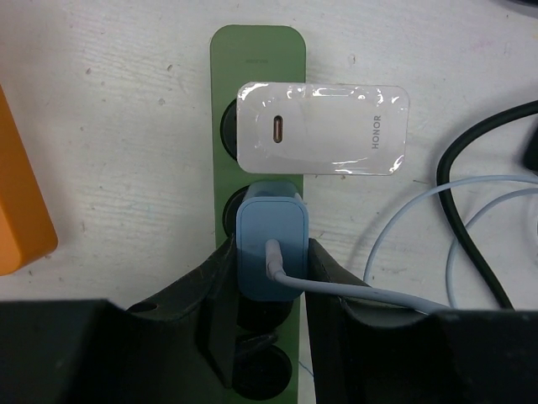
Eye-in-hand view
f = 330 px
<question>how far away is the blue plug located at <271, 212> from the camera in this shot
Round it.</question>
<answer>roughly 12 centimeters</answer>
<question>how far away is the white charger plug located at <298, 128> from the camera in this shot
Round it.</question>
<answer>roughly 11 centimeters</answer>
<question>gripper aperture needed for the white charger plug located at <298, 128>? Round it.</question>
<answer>roughly 3 centimeters</answer>
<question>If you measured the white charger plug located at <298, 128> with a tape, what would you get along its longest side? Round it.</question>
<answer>roughly 5 centimeters</answer>
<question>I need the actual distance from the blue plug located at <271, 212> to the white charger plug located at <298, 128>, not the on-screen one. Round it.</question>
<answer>roughly 3 centimeters</answer>
